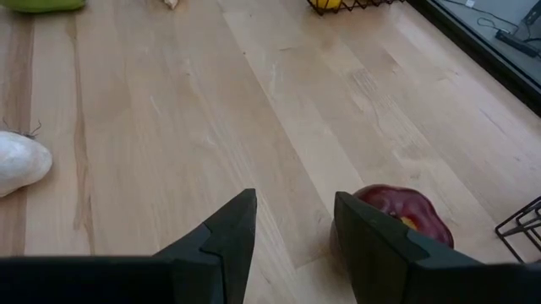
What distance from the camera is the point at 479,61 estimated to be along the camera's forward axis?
0.37 metres

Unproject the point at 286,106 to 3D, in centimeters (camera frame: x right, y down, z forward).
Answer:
(1.5, -5.1, 30.3)

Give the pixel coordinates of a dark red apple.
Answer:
(404, 214)

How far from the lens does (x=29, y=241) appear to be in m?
0.21

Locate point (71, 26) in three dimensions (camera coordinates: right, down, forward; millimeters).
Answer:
(-259, -163, 349)

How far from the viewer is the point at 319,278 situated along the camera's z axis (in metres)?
0.21

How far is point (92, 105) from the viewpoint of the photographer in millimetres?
283

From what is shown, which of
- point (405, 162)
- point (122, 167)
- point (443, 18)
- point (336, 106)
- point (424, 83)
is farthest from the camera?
point (443, 18)

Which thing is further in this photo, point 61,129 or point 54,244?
point 61,129

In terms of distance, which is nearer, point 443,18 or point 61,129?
point 61,129

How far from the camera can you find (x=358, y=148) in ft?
0.92

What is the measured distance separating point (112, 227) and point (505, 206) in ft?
1.15

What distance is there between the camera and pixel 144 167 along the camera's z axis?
0.25 meters

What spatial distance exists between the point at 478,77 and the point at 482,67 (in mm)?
25

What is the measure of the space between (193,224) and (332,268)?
117 millimetres

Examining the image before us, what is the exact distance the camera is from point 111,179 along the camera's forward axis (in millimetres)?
241

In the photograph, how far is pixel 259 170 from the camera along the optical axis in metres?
0.26

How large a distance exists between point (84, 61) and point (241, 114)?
20.0 cm
